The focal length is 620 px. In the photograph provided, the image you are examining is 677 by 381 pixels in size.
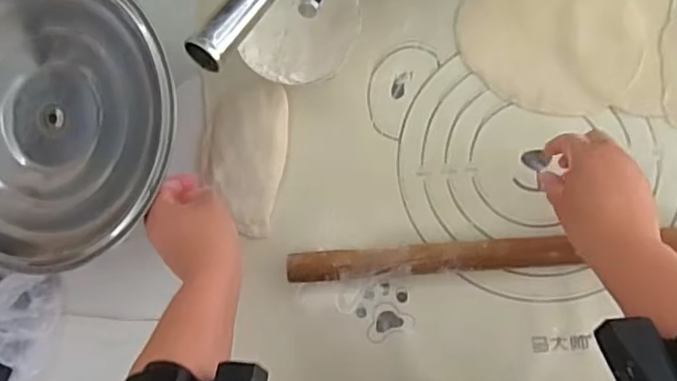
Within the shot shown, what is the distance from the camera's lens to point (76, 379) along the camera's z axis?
681mm

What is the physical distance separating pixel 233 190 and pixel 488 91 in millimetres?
291

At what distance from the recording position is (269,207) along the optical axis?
663mm

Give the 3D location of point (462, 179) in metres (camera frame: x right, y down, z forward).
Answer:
(0.130, -0.012, 0.658)

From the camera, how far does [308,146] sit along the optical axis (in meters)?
0.67

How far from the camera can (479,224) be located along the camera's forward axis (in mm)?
651

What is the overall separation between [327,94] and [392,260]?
0.629 feet

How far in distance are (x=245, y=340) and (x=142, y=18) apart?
0.34 metres

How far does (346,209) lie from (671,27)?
37.7 centimetres

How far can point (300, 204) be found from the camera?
0.66 metres

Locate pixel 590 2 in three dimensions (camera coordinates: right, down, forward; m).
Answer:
(0.261, -0.196, 0.653)

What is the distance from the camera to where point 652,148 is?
642mm

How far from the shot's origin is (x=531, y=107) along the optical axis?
65.6 centimetres

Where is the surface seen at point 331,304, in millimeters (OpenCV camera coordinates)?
(-9, 121, 655)

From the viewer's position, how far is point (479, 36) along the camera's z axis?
0.66m

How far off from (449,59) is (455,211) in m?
0.16

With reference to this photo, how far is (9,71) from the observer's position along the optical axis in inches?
24.04

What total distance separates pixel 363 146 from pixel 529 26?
0.701ft
